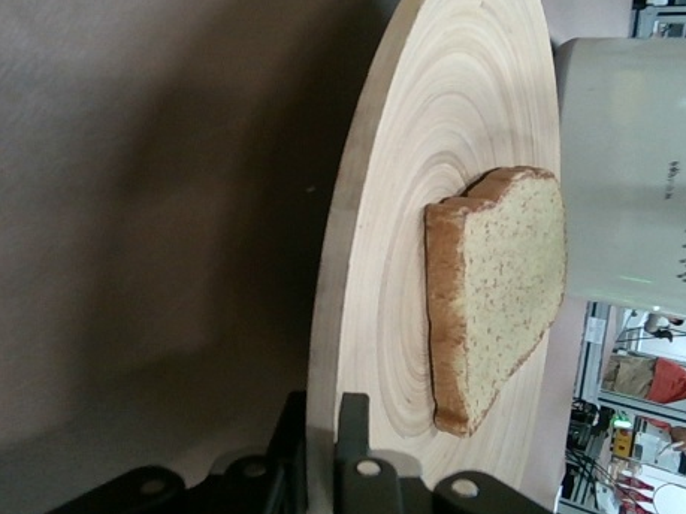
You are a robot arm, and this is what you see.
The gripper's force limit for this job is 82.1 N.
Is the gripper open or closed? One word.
Closed

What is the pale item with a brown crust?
A slice of bread

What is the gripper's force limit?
The gripper's force limit is 82.1 N.

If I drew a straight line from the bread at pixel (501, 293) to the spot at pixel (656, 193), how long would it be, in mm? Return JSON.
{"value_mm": 291}

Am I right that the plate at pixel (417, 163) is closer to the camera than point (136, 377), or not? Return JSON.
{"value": false}

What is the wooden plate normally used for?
It is used for holding or serving food.

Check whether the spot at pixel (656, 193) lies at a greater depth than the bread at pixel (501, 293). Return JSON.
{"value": true}

